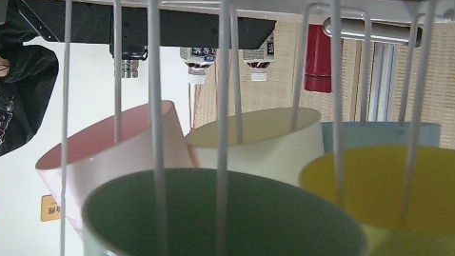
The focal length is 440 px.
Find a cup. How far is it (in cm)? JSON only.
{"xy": [291, 243], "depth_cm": 14.6}
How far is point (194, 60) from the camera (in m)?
0.732
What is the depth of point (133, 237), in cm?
15.2
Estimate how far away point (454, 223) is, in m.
0.158
